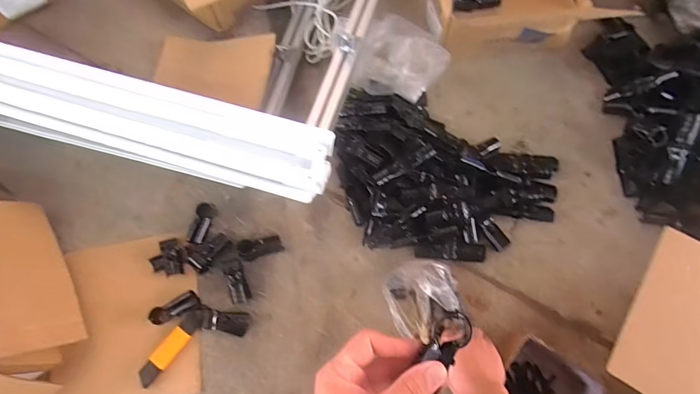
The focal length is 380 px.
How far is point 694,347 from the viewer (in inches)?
20.04

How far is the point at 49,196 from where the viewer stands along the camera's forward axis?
810 millimetres

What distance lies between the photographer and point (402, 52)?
0.796m

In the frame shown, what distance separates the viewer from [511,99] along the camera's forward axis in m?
0.871

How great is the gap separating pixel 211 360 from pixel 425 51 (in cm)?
73.8

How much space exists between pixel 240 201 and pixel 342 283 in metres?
0.271

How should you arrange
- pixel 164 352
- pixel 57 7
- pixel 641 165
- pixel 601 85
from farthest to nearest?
pixel 57 7, pixel 601 85, pixel 641 165, pixel 164 352

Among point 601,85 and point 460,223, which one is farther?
point 601,85

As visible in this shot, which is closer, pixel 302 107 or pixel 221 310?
pixel 221 310

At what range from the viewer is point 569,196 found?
752mm

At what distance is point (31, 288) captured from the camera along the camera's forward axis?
2.020 ft

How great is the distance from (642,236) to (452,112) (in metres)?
0.455

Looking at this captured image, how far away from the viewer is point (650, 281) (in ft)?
1.807

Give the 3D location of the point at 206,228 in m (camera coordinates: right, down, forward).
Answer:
(-0.278, 0.062, 0.747)

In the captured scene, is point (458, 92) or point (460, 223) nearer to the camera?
point (460, 223)

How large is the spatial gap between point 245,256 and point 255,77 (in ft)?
1.289

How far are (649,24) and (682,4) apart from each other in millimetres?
78

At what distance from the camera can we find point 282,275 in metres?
0.725

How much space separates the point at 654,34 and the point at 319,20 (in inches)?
34.75

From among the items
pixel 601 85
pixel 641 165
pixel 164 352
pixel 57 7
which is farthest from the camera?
pixel 57 7

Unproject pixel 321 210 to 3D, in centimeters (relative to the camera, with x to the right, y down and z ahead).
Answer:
(-5.7, 2.7, 76.4)

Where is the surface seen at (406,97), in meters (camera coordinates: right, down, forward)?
(0.127, -0.222, 0.853)

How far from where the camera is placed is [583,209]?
0.753 m
